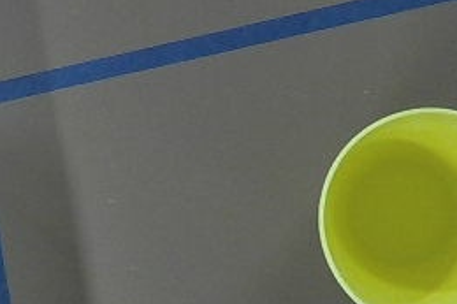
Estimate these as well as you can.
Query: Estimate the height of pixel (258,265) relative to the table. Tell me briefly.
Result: Its height is 0 mm.
